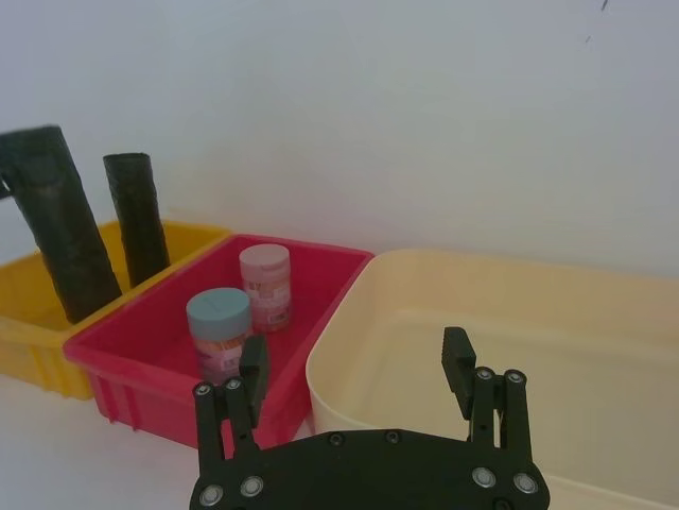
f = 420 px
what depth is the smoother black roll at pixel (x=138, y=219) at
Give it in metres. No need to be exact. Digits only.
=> 0.44
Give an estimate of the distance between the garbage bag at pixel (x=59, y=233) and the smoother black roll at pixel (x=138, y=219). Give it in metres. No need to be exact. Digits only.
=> 0.10
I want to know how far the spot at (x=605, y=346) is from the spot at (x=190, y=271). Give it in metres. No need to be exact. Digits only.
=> 0.41
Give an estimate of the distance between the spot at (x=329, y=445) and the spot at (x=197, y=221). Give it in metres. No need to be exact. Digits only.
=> 0.51
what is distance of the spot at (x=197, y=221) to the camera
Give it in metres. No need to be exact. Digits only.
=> 0.58
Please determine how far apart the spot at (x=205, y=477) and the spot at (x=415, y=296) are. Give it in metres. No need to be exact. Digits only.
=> 0.36
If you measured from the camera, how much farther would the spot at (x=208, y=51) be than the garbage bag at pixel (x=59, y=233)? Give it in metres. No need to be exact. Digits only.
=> 0.14
